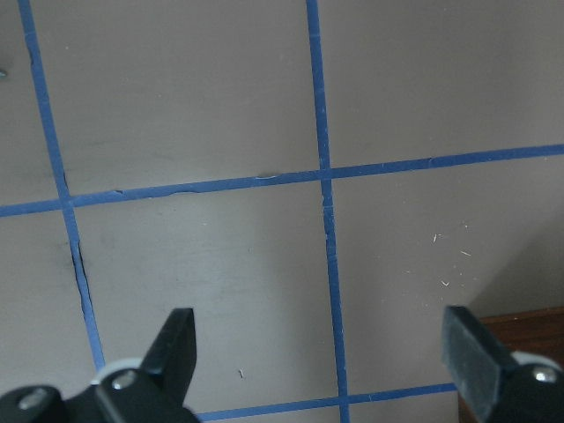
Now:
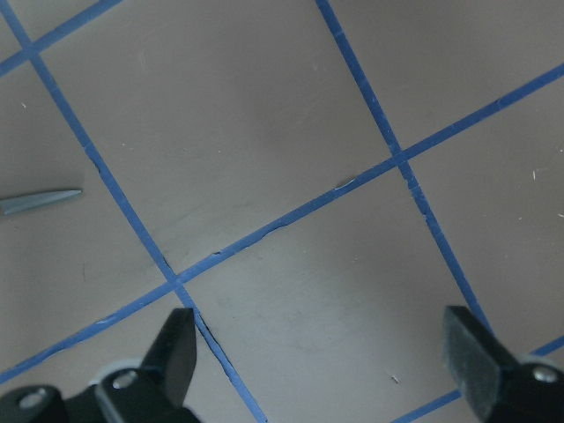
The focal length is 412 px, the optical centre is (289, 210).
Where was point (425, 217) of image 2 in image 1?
[326, 236]
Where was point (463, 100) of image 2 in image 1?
[401, 146]
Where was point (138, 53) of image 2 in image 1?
out of view
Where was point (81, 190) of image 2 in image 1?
[5, 75]
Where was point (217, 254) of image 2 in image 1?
[118, 192]
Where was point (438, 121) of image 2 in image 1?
[372, 155]
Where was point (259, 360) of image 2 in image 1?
[120, 309]
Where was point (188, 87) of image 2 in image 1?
[153, 21]
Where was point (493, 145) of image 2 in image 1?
[410, 197]
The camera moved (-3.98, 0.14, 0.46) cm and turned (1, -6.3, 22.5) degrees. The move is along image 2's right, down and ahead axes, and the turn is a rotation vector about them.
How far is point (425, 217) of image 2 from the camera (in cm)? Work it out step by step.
Match in image 1: (326, 236)
Lens distortion: small
Corrected for the turn = (326, 236) rotated by (-1, 6.3, -22.5) degrees = (380, 218)
Shift in x = 380 - 425 = -45 px
Pixels from centre = 380 - 289 = 91 px
Depth = (focal length * move right - pixels from centre * move ahead) / shift = (412 * (-3.98) - 91 * 0.46) / (-45) = (-1639.76 - 41.86) / (-45) = -1681.62 / (-45) = 37.4 cm
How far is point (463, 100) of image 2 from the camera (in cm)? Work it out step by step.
Match in image 1: (401, 146)
Lens distortion: small
Corrected for the turn = (401, 146) rotated by (-1, 6.3, -22.5) degrees = (416, 103)
Shift in x = 416 - 463 = -47 px
Pixels from centre = 416 - 289 = 127 px
Depth = (focal length * move right - pixels from centre * move ahead) / shift = (412 * (-3.98) - 127 * 0.46) / (-47) = (-1639.76 - 58.42) / (-47) = -1698.18 / (-47) = 36.1 cm
